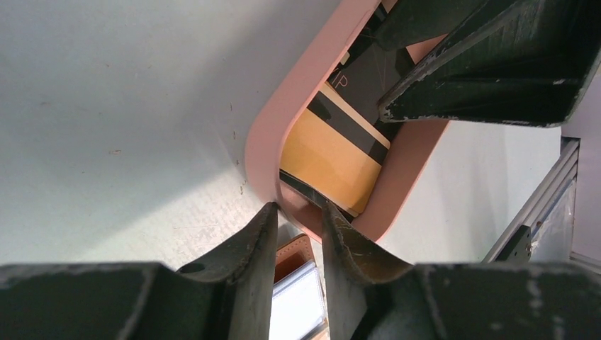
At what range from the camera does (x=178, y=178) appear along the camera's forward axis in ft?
0.502

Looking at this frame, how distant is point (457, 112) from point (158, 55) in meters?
0.143

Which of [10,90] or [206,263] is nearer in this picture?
[206,263]

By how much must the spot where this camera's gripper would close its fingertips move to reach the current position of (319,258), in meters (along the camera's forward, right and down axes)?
(0.069, 0.014, 0.045)

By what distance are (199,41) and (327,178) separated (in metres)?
0.102

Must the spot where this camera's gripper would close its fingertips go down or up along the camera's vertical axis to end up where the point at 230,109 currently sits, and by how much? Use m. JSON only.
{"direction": "up", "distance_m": 0.050}

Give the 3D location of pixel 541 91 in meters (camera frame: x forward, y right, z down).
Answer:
(0.131, 0.104, -0.034)

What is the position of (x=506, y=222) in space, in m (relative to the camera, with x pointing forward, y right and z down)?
(0.413, 0.280, 0.070)

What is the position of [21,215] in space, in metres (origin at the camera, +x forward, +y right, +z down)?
(0.121, -0.112, 0.018)

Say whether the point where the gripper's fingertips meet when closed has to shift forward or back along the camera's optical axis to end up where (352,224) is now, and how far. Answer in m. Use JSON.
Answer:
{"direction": "forward", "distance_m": 0.054}

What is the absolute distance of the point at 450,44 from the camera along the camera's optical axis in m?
0.124

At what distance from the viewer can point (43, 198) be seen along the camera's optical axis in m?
0.123

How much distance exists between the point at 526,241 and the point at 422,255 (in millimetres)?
249

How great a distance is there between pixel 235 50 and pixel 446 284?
15.3 cm

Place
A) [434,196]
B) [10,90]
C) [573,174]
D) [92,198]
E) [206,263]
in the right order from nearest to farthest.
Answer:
[206,263], [10,90], [92,198], [434,196], [573,174]

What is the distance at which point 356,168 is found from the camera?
0.199 m

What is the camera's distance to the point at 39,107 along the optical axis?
11.7cm

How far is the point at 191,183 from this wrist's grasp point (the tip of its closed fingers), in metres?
0.057

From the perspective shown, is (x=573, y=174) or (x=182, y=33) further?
(x=573, y=174)

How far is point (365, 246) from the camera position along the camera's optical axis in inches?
3.51

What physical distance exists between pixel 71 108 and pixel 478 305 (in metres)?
0.150

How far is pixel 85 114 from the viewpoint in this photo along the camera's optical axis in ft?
0.413

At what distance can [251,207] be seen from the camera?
18.0 centimetres

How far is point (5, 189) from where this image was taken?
11.6 centimetres

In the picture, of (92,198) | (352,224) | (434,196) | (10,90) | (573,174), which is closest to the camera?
(10,90)

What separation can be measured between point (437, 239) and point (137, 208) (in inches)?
11.11

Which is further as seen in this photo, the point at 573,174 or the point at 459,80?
the point at 573,174
